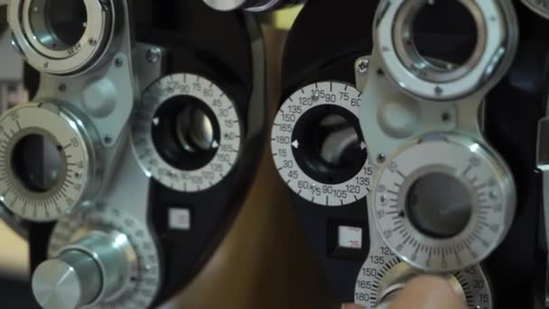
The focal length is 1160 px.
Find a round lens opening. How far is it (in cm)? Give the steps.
Location: (329, 145)
Opposite edges: (313, 108), (345, 181)
Size in pixels = sqrt((345 - 313)**2 + (181 - 108)**2) = 80 px
Actual size ~ 3.4 cm
Depth = focal length * actual size / size in pixels = 1160 * 3.4 / 80 = 49.3 cm
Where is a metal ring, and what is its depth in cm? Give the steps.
Location: (476, 182)
Opposite edges: (375, 220), (514, 185)
Size in pixels = sqrt((514 - 375)**2 + (220 - 185)**2) = 143 px
Actual size ~ 5.4 cm
Depth = focal length * actual size / size in pixels = 1160 * 5.4 / 143 = 43.8 cm
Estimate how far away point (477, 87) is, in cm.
43.5
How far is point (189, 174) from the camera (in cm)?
52.2
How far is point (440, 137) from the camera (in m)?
0.443
